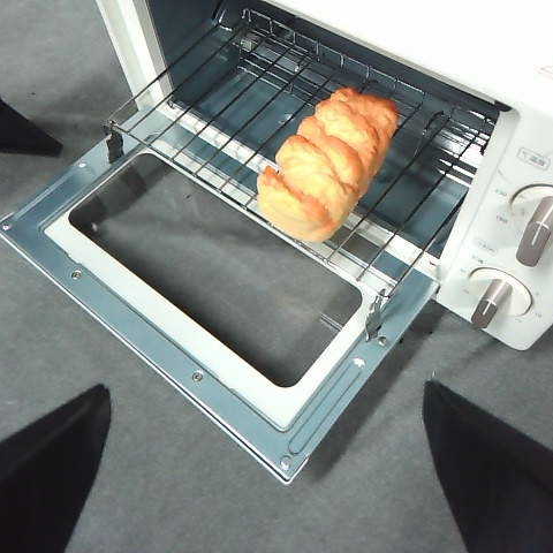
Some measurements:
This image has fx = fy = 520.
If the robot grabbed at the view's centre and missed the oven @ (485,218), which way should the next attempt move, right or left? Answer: right
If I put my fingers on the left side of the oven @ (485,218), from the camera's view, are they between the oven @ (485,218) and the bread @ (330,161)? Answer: yes
